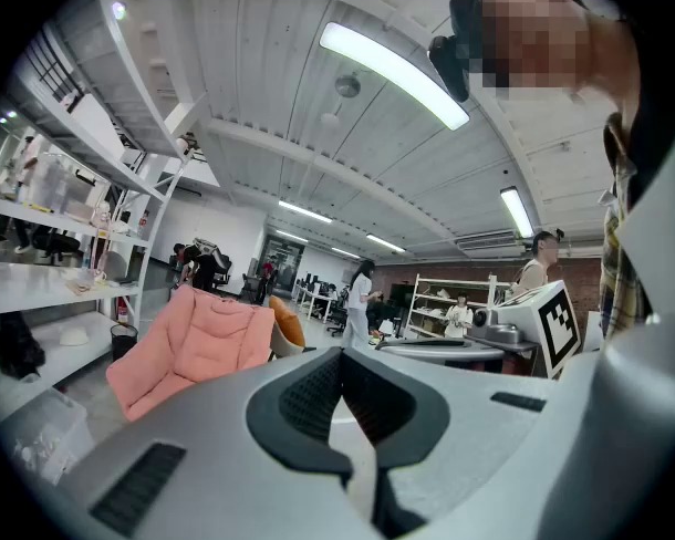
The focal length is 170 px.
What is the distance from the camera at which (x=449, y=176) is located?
183.1 centimetres

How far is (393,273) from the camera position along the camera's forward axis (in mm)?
5553

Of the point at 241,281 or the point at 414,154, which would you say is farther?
the point at 241,281

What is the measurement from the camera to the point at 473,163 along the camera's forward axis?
4.784 feet

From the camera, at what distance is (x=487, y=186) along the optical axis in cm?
167.3

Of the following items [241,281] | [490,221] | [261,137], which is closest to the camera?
[261,137]

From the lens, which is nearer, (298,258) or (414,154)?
(414,154)

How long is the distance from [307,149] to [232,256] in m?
3.710

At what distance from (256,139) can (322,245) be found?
3.635 m

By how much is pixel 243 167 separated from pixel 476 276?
18.361 feet

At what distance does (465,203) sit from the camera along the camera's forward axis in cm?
219.4

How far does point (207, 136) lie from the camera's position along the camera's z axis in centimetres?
175.8

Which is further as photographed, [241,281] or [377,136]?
[241,281]

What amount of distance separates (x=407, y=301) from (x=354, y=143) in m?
3.980

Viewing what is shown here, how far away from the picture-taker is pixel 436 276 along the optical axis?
4.182 metres

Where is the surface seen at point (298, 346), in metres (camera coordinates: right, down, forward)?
(-0.286, 0.558, 1.133)

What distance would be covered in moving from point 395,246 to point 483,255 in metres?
2.117

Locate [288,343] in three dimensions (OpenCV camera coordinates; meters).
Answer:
(-0.353, 0.526, 1.114)

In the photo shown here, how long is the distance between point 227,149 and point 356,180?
7.870 feet

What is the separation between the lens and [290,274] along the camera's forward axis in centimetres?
518.4

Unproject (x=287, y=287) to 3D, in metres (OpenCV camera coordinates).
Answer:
(-1.594, 0.544, 5.155)

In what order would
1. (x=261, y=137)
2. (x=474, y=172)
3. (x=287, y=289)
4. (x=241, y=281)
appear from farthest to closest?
(x=287, y=289)
(x=241, y=281)
(x=261, y=137)
(x=474, y=172)

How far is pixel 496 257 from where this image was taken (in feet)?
9.484
